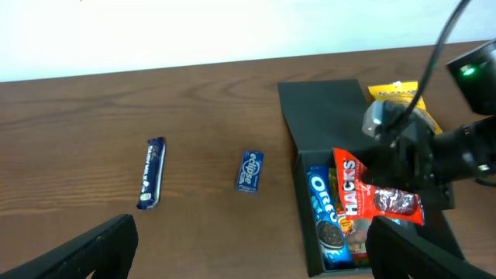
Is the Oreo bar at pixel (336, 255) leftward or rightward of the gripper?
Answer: right
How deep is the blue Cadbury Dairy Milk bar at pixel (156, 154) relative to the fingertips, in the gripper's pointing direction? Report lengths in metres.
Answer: 0.350 metres
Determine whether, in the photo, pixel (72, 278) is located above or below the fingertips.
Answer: below
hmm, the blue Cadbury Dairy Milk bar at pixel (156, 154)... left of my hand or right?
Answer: left
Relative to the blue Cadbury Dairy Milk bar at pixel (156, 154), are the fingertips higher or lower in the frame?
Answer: lower
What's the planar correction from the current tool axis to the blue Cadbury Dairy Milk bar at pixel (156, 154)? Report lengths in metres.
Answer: 0.181 metres to the left and 0.167 metres down
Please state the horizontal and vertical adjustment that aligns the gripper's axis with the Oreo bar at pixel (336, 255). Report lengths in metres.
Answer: 0.124 metres to the right and 0.234 metres down
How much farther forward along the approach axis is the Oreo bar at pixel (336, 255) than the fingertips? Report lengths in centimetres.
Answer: 17.8 centimetres
